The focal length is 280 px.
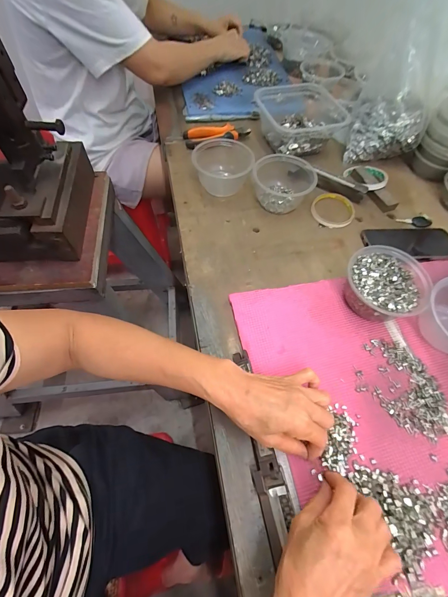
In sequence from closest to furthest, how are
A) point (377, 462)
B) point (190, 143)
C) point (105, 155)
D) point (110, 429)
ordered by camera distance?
point (377, 462) < point (110, 429) < point (190, 143) < point (105, 155)

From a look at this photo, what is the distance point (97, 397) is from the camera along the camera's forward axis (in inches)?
41.04

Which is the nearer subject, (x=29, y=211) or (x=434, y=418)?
(x=434, y=418)

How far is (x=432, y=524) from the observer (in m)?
0.30

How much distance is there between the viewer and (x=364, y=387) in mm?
378

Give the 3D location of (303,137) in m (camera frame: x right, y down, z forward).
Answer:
(0.164, -0.334, 0.589)

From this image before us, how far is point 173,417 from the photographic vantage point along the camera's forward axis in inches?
39.76

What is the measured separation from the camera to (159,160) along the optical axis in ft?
2.64

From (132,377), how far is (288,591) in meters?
0.24

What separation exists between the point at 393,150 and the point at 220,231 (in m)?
0.43

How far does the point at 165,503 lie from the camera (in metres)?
0.45

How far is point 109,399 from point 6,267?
70.0 cm

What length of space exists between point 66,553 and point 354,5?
1478mm

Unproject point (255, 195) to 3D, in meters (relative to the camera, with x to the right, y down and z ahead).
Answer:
(0.062, -0.203, 0.557)

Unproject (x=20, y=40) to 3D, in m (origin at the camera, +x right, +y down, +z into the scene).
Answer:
(-0.427, -0.542, 0.598)

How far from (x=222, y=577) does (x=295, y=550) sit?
0.79 m

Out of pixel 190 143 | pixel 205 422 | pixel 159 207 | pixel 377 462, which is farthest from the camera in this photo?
pixel 159 207

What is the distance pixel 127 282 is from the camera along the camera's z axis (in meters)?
1.07

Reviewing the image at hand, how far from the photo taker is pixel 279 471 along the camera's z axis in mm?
315

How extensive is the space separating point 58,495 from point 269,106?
0.84 metres

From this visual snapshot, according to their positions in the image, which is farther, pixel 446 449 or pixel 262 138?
pixel 262 138

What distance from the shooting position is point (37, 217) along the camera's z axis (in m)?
0.44

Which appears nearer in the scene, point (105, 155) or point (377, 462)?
point (377, 462)
